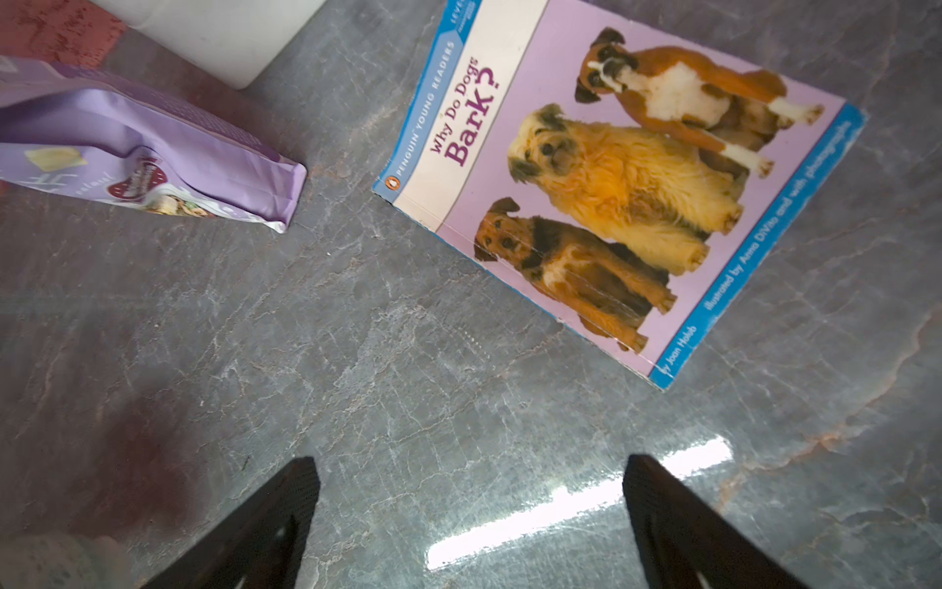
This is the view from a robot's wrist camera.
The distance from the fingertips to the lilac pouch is 246 mm.
